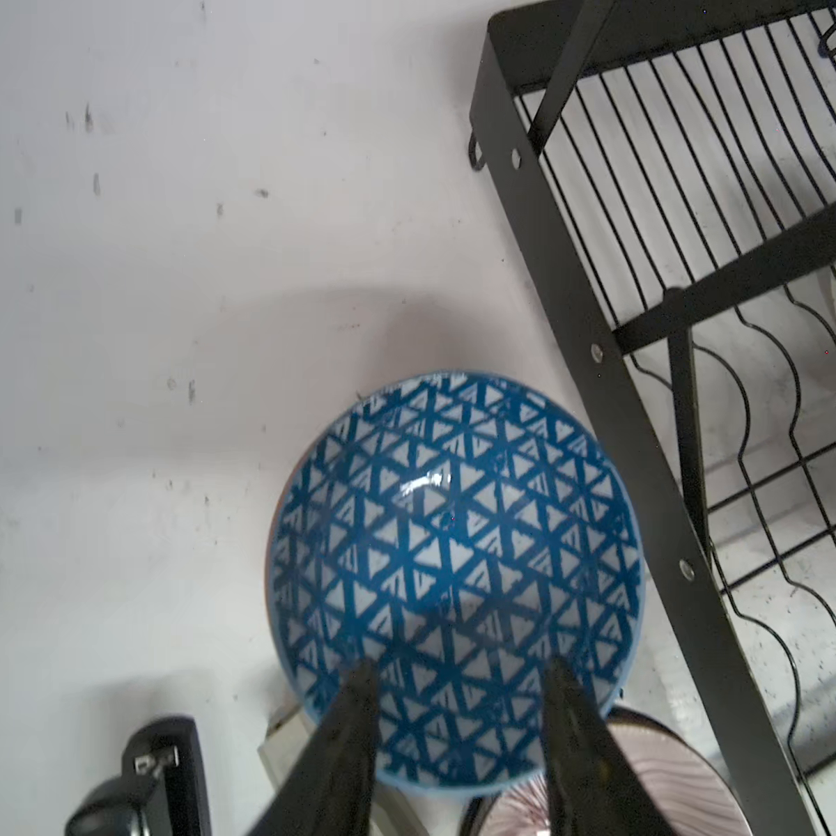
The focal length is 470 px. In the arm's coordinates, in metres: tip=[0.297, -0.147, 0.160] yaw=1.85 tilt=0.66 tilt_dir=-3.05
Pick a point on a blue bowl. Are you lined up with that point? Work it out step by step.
Blue bowl: pixel (453, 534)
Spot straight below the gripper: (424, 602)
Error right in the picture: about 0.010 m
Error up in the picture: about 0.021 m
Picture right, in the arm's axes = (cos(yaw), sin(yaw)) = (cos(1.85), sin(1.85)) = (-0.276, 0.961)
Picture up, in the arm's axes = (-sin(yaw), cos(yaw)) = (-0.961, -0.276)
Move = error right * picture right + error up * picture up = 0.010 * (-0.276, 0.961) + 0.021 * (-0.961, -0.276) = (-0.023, 0.004) m
New position = tip + move = (0.297, -0.147) + (-0.023, 0.004) = (0.274, -0.143) m
Distance to move = sqrt((-0.023)^2 + 0.004^2) = 0.023 m
Lined up (within 0.02 m)? 0.023 >= 0.02, so no
